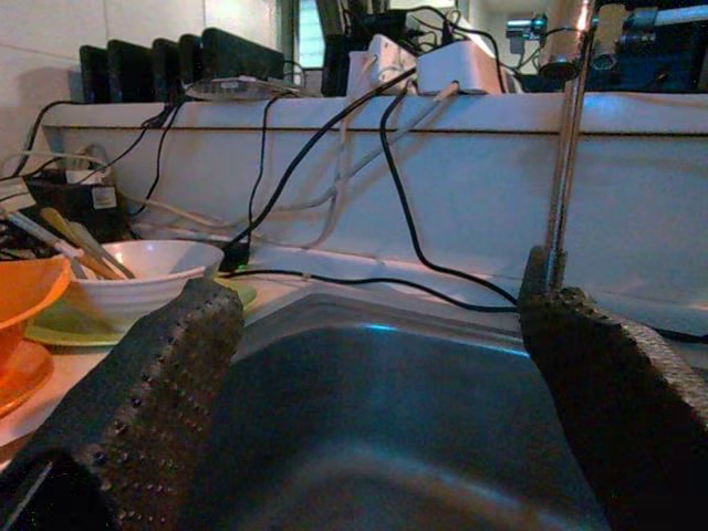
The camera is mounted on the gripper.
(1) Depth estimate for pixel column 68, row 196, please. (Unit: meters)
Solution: approximately 0.674 m
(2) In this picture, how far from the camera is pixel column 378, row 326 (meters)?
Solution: approximately 0.461 m
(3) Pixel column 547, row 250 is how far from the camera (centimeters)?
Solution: approximately 41.2 cm
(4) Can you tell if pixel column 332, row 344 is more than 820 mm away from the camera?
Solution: nope
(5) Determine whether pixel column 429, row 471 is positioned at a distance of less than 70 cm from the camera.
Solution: yep
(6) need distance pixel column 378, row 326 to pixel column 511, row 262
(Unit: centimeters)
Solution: approximately 15.7 cm
